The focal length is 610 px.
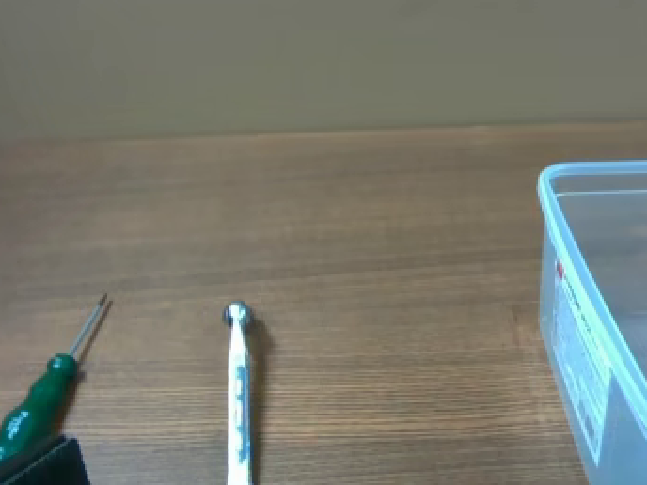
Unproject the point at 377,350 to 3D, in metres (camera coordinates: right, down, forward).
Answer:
(0.031, 0.062, 0.349)

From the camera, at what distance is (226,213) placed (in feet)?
1.623

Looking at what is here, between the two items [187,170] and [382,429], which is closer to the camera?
[382,429]

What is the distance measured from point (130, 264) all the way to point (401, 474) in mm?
256

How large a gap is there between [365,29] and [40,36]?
0.990 ft

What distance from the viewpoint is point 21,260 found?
0.463 metres

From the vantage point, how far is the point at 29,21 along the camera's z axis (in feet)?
1.920

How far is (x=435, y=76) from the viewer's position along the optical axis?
0.586 meters

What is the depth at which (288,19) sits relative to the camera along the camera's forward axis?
568 millimetres

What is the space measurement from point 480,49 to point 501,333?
325mm

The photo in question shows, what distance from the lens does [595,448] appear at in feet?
0.813

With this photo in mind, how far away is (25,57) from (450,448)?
53.7 centimetres

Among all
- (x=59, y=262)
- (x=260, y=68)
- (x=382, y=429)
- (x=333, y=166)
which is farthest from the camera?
(x=260, y=68)

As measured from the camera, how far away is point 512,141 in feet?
1.861

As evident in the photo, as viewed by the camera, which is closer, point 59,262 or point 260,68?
point 59,262

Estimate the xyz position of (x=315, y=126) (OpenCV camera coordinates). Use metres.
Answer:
(-0.007, -0.116, 0.619)

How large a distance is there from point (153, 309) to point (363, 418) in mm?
164

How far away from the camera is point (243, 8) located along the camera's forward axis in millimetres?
565

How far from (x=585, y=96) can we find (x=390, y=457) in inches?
17.80

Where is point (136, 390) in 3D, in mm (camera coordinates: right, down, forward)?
(-101, 81, 342)

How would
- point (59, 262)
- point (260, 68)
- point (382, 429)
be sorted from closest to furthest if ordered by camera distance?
point (382, 429)
point (59, 262)
point (260, 68)

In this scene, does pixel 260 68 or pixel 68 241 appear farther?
pixel 260 68

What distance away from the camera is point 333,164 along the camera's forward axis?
1.822 ft
